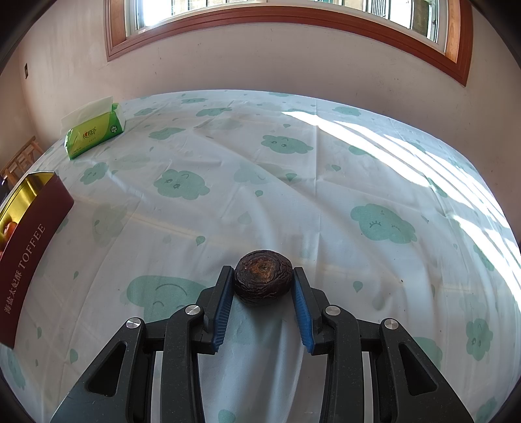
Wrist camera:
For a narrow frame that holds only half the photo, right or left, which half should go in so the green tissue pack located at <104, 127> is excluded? right
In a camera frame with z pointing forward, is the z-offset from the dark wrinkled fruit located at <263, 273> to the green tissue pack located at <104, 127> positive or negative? positive
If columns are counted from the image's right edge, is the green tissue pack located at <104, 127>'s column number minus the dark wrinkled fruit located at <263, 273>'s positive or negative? positive
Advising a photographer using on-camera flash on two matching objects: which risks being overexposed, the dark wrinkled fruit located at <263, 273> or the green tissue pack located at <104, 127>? the dark wrinkled fruit
